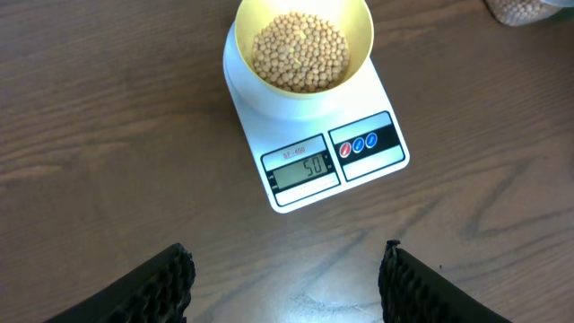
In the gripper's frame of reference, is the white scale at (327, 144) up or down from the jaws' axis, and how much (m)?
down 0.042 m

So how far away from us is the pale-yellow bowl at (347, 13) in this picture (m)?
0.272 m

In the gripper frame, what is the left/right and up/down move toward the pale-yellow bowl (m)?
right 0.054 m, up 0.078 m

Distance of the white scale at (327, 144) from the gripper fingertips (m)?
0.210 m

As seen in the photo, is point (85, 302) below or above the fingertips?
below

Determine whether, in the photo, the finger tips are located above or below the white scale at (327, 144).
below

